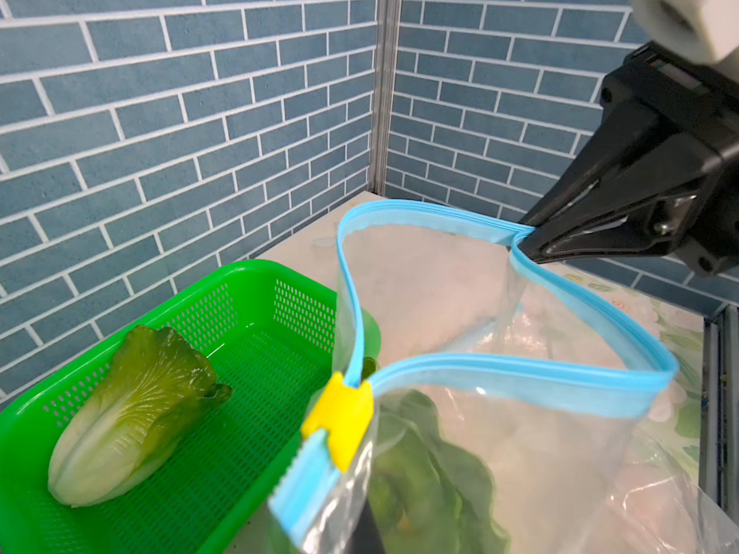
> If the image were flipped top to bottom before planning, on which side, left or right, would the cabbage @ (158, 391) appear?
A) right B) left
B)
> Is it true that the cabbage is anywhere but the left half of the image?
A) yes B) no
B)
